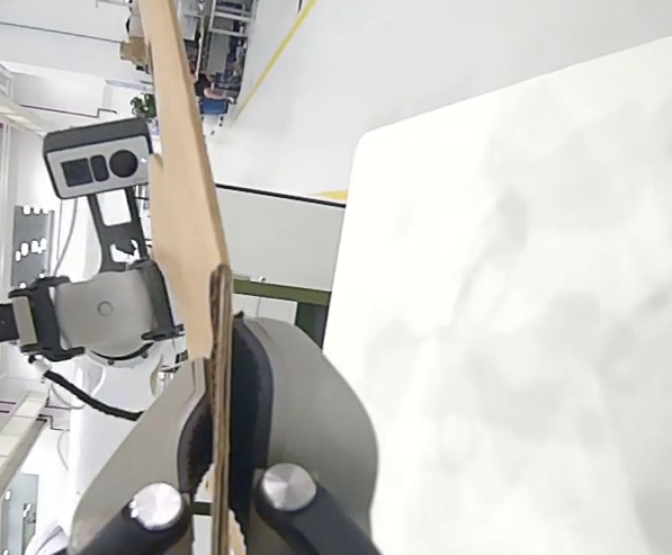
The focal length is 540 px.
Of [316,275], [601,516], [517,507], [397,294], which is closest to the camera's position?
[601,516]

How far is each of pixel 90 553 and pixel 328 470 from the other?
0.04 meters

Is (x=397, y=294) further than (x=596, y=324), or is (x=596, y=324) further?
(x=397, y=294)

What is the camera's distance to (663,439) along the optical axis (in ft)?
0.82

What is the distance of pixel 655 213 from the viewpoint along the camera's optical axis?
279 mm

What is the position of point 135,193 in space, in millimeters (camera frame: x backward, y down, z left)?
(-350, -58, 133)

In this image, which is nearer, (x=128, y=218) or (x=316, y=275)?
(x=128, y=218)

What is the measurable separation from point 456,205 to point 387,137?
17.6 centimetres

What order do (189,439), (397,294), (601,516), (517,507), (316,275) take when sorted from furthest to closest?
1. (316,275)
2. (397,294)
3. (517,507)
4. (601,516)
5. (189,439)

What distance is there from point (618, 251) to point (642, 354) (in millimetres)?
55

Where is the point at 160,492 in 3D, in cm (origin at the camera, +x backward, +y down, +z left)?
(-7.7, 3.3, 2.7)

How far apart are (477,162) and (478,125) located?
0.03 m

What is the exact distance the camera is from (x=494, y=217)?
0.40m

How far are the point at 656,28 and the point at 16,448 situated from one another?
272.53 inches

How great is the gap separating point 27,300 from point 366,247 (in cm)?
40.3

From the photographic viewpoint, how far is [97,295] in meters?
0.29

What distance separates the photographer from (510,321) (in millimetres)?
368

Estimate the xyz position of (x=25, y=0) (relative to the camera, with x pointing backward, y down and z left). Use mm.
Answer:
(-4712, -2543, 2793)

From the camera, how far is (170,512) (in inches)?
2.89

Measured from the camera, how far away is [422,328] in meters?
0.47

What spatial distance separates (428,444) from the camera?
1.440 feet

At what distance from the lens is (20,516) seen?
535.6 centimetres

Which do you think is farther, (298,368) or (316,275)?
(316,275)
